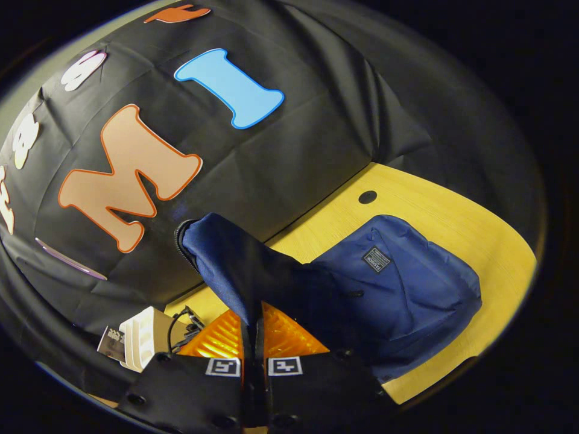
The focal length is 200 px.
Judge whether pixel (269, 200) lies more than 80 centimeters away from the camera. No.
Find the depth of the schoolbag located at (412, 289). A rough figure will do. 23 centimeters.
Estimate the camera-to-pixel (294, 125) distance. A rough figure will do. 46 centimeters.
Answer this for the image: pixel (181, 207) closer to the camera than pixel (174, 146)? No.
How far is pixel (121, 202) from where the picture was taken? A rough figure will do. 36 centimeters.
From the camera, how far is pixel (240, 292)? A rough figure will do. 12 centimeters.
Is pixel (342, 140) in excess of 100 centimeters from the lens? No.
